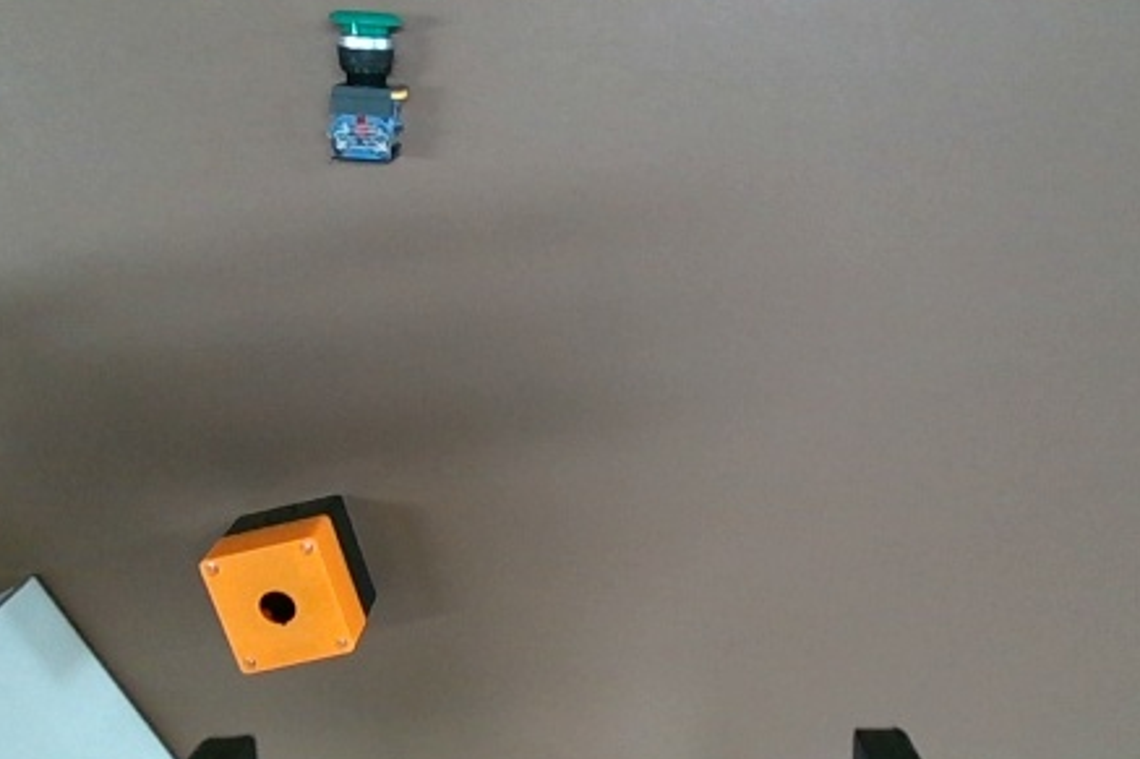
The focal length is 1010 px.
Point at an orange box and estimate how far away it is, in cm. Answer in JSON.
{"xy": [285, 575], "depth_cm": 59.2}
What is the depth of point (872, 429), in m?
0.634
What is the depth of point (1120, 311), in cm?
61.2
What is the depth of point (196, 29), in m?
0.560
